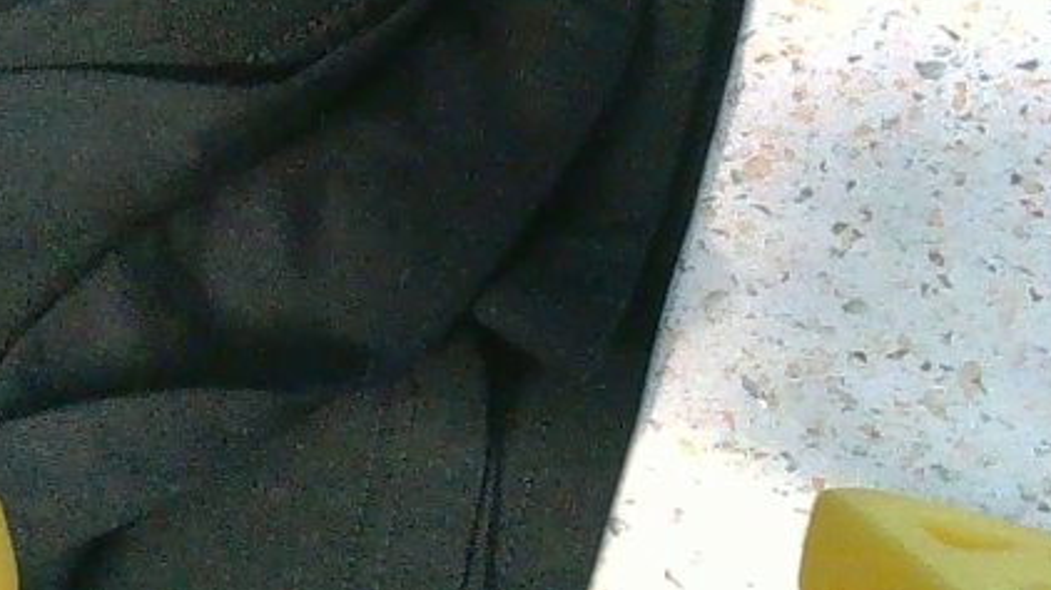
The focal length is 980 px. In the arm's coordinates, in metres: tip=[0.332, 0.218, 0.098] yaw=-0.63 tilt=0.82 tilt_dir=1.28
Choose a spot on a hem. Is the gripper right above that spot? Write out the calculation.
Hem: at (586, 397)
Where the gripper would land: (559, 512)
Offset right in the image ≈ 0.006 m
Offset up in the image ≈ 0.019 m
Image right, in the arm's axes = (cos(yaw), sin(yaw)) = (cos(-0.63), sin(-0.63)) = (0.808, -0.589)
Image up, in the arm's axes = (-sin(yaw), cos(yaw)) = (0.589, 0.808)
Move = offset right · image right + offset up · image up = 0.006 · (0.808, -0.589) + 0.019 · (0.589, 0.808) = (0.016, 0.012) m
New position = tip + move = (0.332, 0.218) + (0.016, 0.012) = (0.348, 0.230) m
Distance to move = √(0.016² + 0.012²) = 0.02000 m
Lined up (within 0.02 m)? 0.02000 ≥ 0.02, so no
